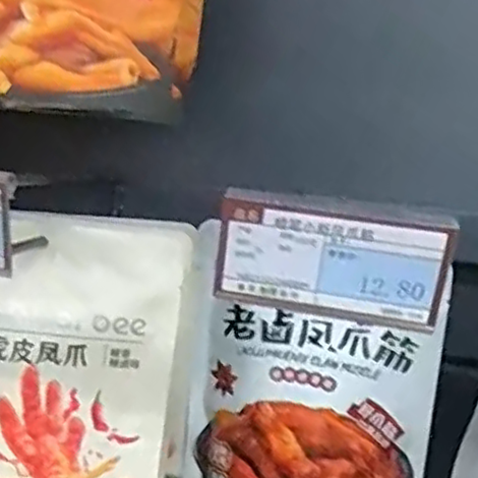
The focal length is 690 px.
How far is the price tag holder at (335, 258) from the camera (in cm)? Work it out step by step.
Endpoints: (220, 233), (448, 274)
Physical span ≈ 8.3 cm
Span in pixels = sqrt((448 - 220)^2 + (274 - 233)^2) = 232 px
Distance = focal length * physical span / span in pixels = 690 * 8.3 / 232 = 24.7 cm
